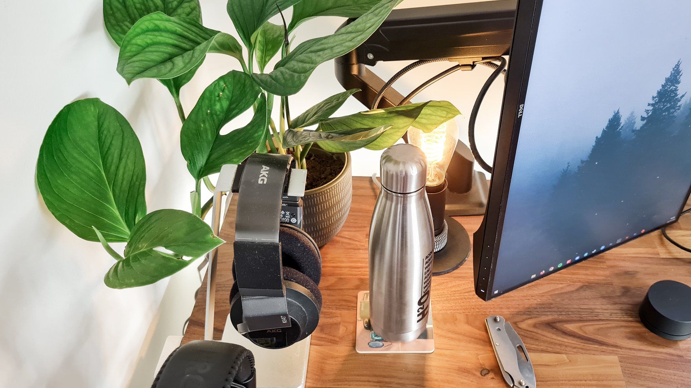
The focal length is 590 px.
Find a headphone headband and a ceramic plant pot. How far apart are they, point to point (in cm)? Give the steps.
Headphone headband: at (260, 241), depth ≈ 53.5 cm
Ceramic plant pot: at (329, 205), depth ≈ 82.7 cm
Gap across the image ≈ 5.0 cm
Depth gap = 82.7 − 53.5 = 29.2 cm
Straight-line distance = √(gap across the image² + depth gap²) = √(5.0² + 29.2²) = 29.6 cm
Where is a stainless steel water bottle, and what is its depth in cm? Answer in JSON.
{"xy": [401, 247], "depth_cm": 65.9}
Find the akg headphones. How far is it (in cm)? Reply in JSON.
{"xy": [272, 255], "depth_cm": 54.2}
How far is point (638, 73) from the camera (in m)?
0.60
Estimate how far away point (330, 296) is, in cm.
83.1
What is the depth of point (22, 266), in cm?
60.6
